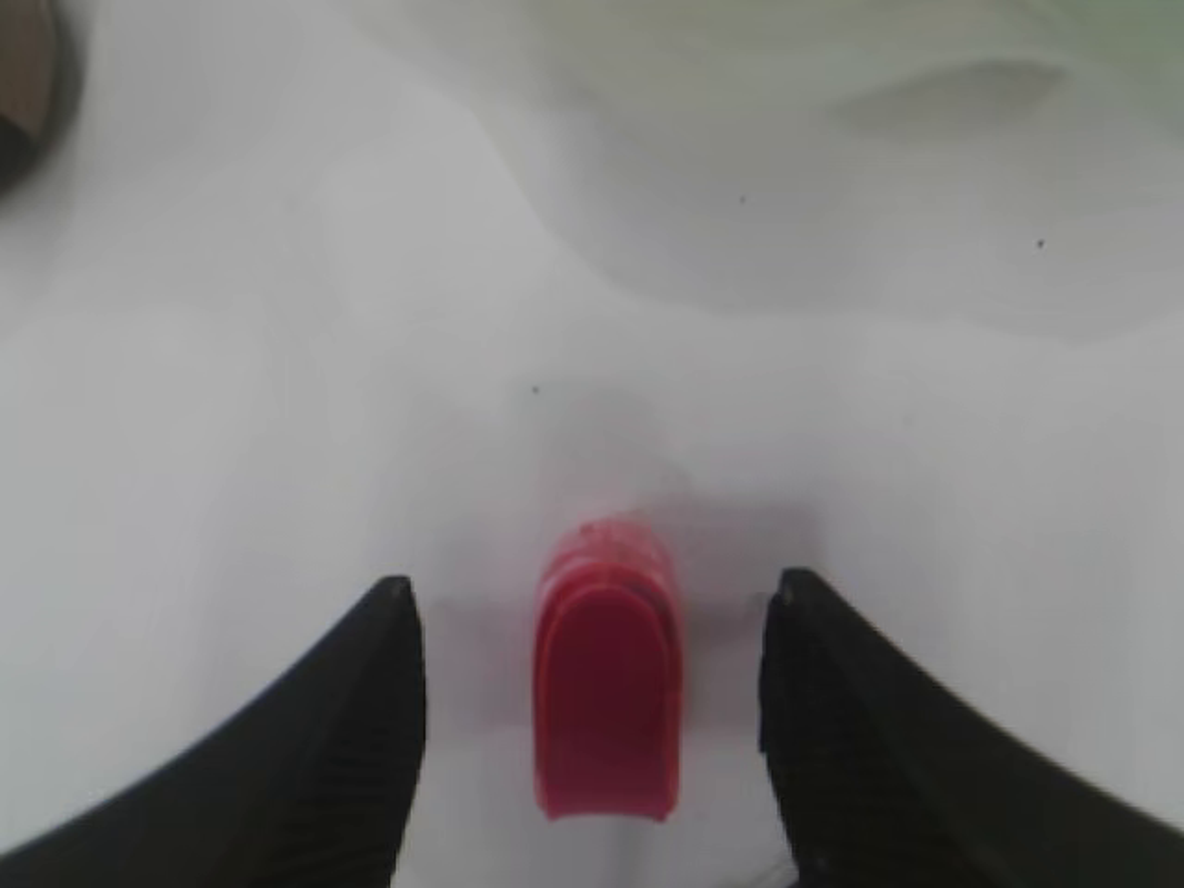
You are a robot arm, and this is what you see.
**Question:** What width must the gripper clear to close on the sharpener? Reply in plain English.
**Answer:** The sharpener has a width of 1.9 cm.

